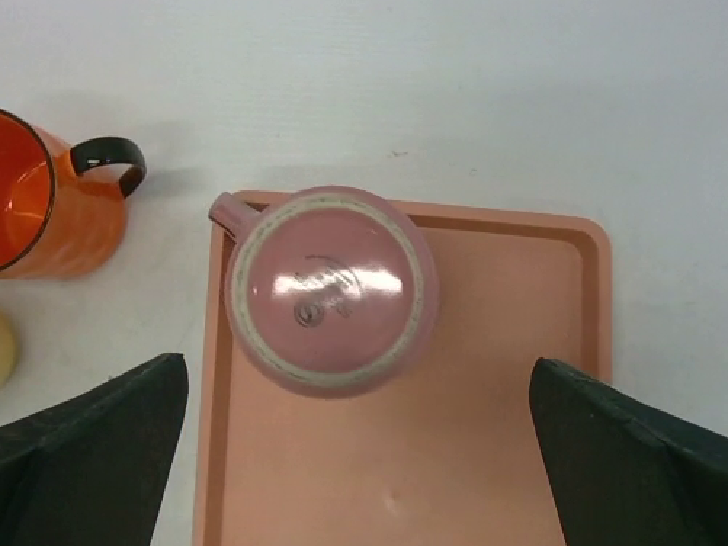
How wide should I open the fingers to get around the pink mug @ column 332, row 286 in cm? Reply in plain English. From the image, the width of the pink mug @ column 332, row 286 is estimated at 8.4 cm.
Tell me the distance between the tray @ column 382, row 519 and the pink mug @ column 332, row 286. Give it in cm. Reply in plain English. A string stretched from the tray @ column 382, row 519 to the pink mug @ column 332, row 286 would measure 18.0 cm.
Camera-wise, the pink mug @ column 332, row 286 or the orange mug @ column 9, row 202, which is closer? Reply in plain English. Depth-wise, of the pink mug @ column 332, row 286 and the orange mug @ column 9, row 202, the nearer is the pink mug.
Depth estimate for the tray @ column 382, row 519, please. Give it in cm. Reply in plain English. In camera coordinates, the tray @ column 382, row 519 has a depth of 34.1 cm.
